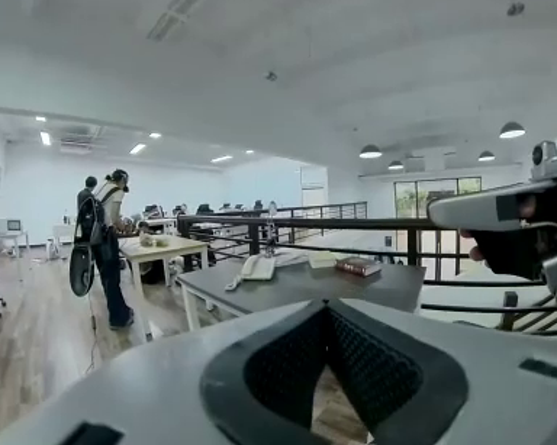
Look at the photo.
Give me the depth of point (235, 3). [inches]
approximately 76.1 inches
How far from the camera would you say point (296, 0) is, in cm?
approximately 186.7 centimetres
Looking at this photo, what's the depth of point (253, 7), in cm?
approximately 200.9 centimetres
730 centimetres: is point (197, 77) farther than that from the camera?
no
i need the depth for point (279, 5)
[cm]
approximately 195.1 centimetres
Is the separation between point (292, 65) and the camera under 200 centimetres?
no
